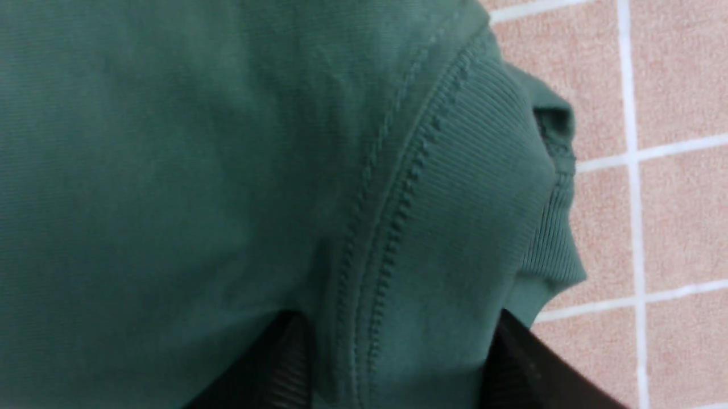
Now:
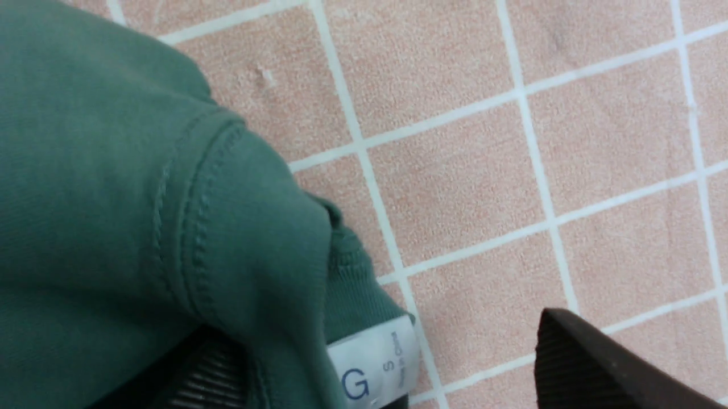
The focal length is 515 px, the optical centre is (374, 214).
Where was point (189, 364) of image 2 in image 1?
on the gripper
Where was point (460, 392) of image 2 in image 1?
[663, 303]
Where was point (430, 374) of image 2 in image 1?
[635, 278]
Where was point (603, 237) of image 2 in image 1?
out of view
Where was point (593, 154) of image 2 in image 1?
out of view
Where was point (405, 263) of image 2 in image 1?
[640, 143]
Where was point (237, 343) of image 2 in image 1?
on the gripper
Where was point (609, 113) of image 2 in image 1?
out of view
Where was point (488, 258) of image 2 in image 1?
out of view
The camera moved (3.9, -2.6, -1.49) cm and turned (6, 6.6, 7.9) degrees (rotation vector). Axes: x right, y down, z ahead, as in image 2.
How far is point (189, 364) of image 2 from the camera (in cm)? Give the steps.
In image 1: it moves with the camera, so can't triangulate
Depth by eye ~ 9.0 cm
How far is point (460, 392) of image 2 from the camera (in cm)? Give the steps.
In image 1: (663, 303)
Lens distortion: small
Without the rotation = (663, 303) rotated by (-6, -6.6, -7.9) degrees = (607, 317)
Disparity in x = 607 - 460 = 147 px
Pixels from centre = 607 - 374 = 233 px
Depth = (focal length * move right - pixels from centre * move ahead) / disparity = (515 * 3.9 - 233 * (-1.49)) / 147 = (2008.5 - (-347.17)) / 147 = 2355.67 / 147 = 16.0 cm
